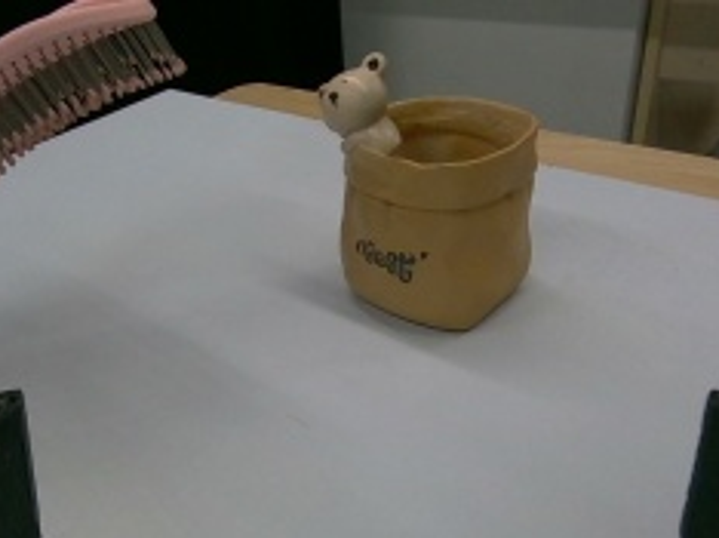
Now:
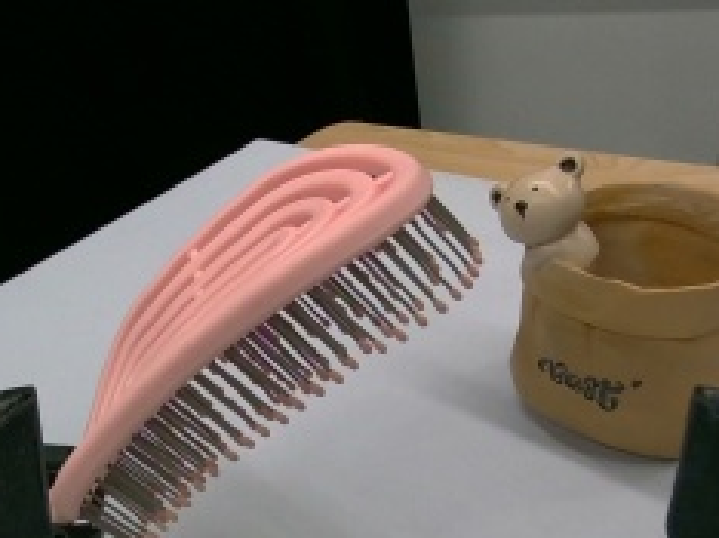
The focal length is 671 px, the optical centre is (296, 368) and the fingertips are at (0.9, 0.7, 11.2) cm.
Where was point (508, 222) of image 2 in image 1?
[327, 114]
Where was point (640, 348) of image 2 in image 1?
[425, 222]
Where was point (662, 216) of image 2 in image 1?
[464, 128]
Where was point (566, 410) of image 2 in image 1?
[378, 288]
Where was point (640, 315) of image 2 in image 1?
[422, 188]
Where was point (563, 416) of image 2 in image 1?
[376, 295]
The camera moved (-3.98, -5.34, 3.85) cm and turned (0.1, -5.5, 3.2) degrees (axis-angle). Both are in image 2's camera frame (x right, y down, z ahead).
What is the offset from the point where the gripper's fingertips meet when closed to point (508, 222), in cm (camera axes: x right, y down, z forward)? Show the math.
Match in image 1: (327, 114)
Lens distortion: small
With the camera's turn undone = (327, 114) rotated by (-0.1, 5.5, -3.2) degrees = (378, 110)
Shift in x = 378 - 508 = -130 px
Pixels from centre = 378 - 296 = 82 px
Depth = (focal length * move right - pixels from centre * move ahead) / shift = (671 * (-3.98) - 82 * 3.85) / (-130) = (-2670.58 - 315.7) / (-130) = -2986.28 / (-130) = 23.0 cm
Right of the camera = (x - centre x) * depth / focal length = (508 - 296) * 23.0 / 671 = 7.3 cm
Down from the camera = (y - centre y) * depth / focal length = (222 - 368) * 23.0 / 671 = -5.0 cm
Offset = (right, down, depth) - fingertips = (7.3, -5.0, 23.0) - (0.9, 0.7, 11.2) = (6.4, -5.7, 11.8) cm
Between the fingers? no
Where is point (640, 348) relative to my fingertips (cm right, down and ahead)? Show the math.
Match in image 1: (425, 222)
Lens distortion: small
With the camera's turn undone = (425, 222) rotated by (-0.1, 5.5, -3.2) degrees = (485, 211)
Shift in x = 485 - 640 = -155 px
Pixels from centre = 485 - 296 = 189 px
Depth = (focal length * move right - pixels from centre * move ahead) / shift = (671 * (-3.98) - 189 * 3.85) / (-155) = (-2670.58 - 727.65) / (-155) = -3398.23 / (-155) = 21.9 cm
Right of the camera = (x - centre x) * depth / focal length = (640 - 296) * 21.9 / 671 = 11.2 cm
Down from the camera = (y - centre y) * depth / focal length = (348 - 368) * 21.9 / 671 = -0.7 cm
Offset = (right, down, depth) - fingertips = (11.2, -0.7, 21.9) - (0.9, 0.7, 11.2) = (10.3, -1.4, 10.7) cm
Between the fingers? no
